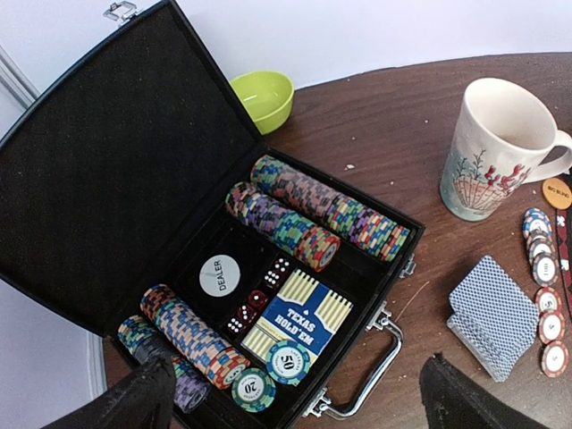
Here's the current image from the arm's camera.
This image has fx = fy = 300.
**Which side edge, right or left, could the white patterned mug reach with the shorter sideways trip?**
Right.

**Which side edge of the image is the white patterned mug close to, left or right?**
Right.

